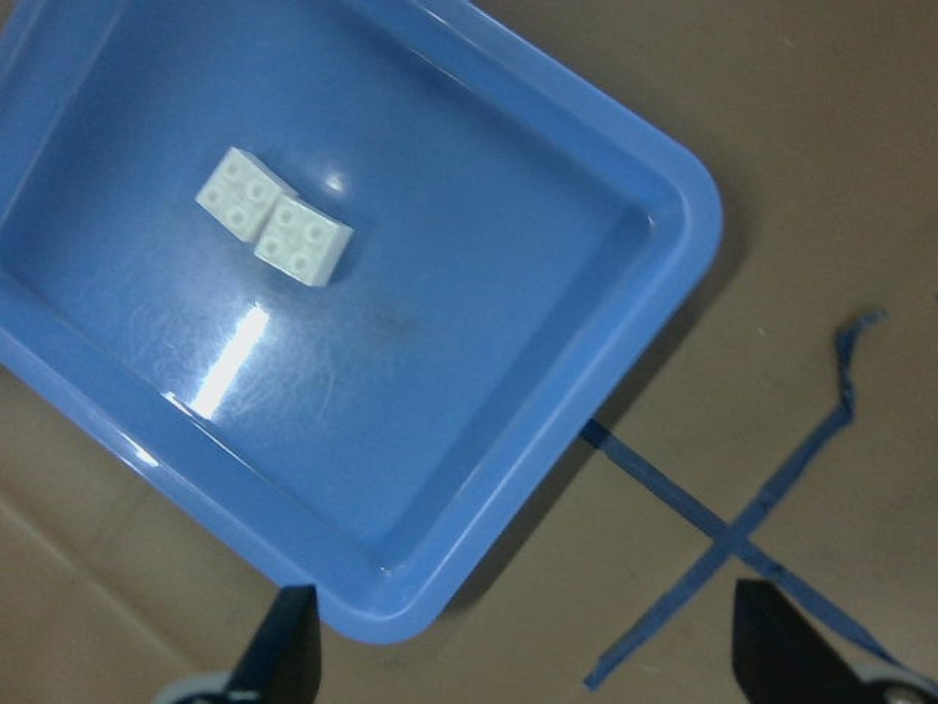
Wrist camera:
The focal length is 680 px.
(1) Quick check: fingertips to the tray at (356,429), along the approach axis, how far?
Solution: Approx. 18.0 cm.
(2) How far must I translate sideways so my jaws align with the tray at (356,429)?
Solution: 7.0 cm left.
